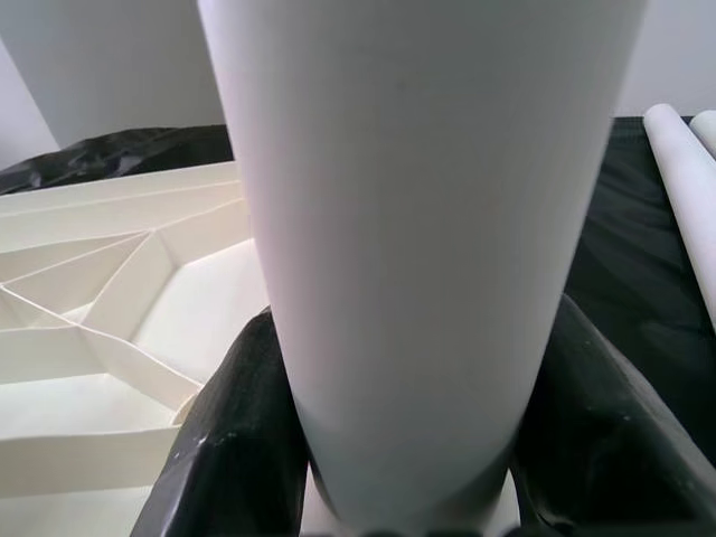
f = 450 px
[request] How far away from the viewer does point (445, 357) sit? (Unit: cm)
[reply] Roughly 5.2 cm
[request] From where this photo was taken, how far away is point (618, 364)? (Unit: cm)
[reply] Roughly 6.1 cm
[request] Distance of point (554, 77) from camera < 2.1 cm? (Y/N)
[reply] N
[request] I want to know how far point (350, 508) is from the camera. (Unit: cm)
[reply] Roughly 6.8 cm
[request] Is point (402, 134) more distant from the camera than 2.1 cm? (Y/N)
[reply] Y
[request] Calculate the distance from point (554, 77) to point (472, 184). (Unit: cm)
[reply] Roughly 1.3 cm
